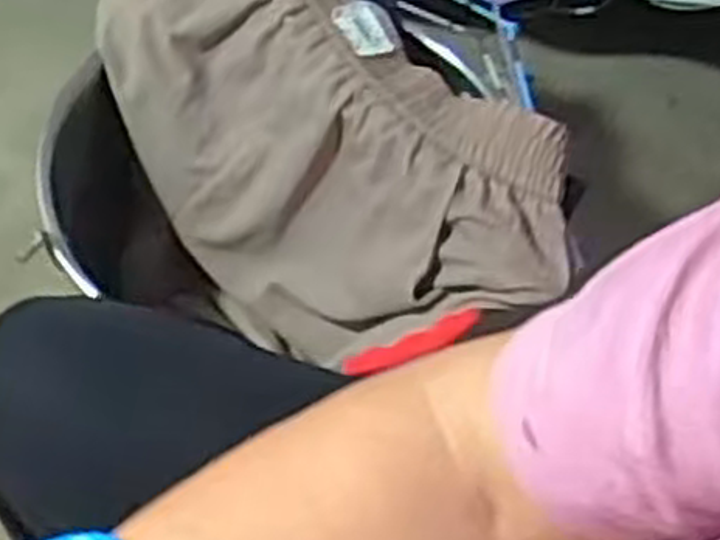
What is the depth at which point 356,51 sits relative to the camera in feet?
2.70

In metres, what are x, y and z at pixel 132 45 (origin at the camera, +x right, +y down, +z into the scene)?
(-0.162, -0.160, 0.831)

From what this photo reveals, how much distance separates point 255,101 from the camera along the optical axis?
84.4 cm

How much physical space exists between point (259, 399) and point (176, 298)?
0.36 m

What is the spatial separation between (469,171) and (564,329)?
44.1cm

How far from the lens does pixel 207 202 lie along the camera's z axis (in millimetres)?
866

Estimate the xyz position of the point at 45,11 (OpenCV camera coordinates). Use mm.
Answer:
(-351, -289, 1297)

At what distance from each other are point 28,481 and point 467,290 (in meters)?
0.32

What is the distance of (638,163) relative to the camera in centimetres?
133.9

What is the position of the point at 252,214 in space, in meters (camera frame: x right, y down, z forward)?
(-0.079, -0.040, 0.858)

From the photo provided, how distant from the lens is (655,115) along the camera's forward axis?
1326 mm

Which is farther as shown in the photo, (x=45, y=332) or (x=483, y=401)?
(x=45, y=332)

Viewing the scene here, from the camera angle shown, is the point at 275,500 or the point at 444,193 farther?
the point at 444,193

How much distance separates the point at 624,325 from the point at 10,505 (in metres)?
0.34

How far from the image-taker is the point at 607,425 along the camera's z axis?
31.6 cm

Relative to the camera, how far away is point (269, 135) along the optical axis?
0.84 meters

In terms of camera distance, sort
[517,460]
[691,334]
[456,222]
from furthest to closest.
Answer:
[456,222]
[517,460]
[691,334]

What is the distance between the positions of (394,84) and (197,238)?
18.8 cm

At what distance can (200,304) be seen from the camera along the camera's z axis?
2.987ft

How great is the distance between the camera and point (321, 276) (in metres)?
0.84

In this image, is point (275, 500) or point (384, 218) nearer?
point (275, 500)

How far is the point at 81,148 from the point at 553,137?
1.067 feet

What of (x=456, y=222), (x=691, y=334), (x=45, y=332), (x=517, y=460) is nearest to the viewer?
(x=691, y=334)
